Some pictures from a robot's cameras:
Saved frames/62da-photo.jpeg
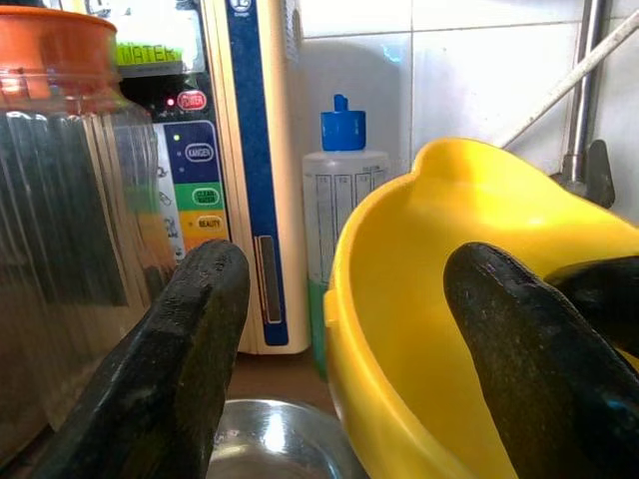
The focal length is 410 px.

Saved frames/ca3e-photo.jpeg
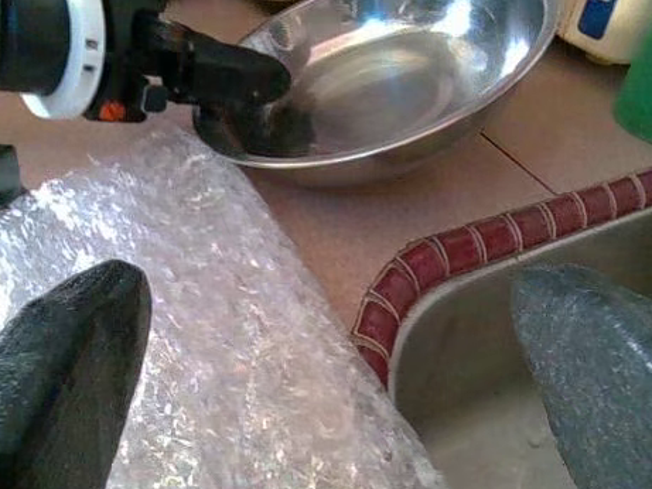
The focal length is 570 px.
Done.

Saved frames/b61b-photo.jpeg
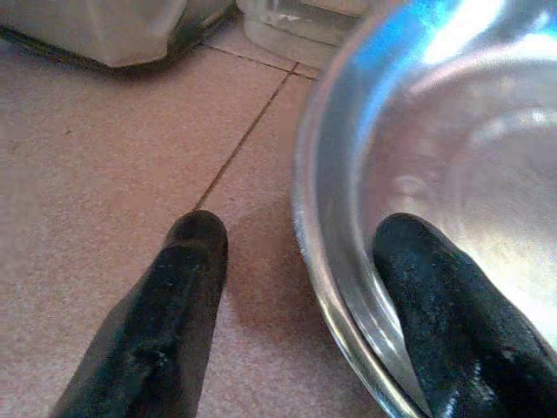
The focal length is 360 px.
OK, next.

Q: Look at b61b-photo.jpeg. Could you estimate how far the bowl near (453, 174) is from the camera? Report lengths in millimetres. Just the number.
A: 123
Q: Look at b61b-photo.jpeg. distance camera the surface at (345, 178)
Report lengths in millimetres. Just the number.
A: 115
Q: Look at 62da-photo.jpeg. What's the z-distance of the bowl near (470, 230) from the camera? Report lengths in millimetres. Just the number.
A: 159
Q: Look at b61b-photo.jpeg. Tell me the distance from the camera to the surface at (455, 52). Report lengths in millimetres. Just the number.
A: 131
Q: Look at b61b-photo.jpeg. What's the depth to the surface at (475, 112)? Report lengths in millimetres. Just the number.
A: 133
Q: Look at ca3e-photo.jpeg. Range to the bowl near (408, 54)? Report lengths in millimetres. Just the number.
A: 303
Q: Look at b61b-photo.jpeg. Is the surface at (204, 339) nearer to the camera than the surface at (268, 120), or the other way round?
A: surface at (204, 339)
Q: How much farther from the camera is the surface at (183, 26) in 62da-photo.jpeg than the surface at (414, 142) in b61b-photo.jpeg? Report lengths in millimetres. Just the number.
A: 114
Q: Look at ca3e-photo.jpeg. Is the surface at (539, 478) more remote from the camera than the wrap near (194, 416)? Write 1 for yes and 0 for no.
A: 1
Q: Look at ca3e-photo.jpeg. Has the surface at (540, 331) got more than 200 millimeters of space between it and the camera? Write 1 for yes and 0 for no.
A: 0
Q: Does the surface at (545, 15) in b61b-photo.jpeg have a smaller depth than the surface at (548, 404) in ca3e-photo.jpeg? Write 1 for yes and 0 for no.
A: 0
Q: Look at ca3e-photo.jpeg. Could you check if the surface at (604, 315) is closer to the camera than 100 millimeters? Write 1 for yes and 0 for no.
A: 1
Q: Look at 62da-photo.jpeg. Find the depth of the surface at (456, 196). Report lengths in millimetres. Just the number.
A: 162
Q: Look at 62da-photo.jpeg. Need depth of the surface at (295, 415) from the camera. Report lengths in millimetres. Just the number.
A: 238
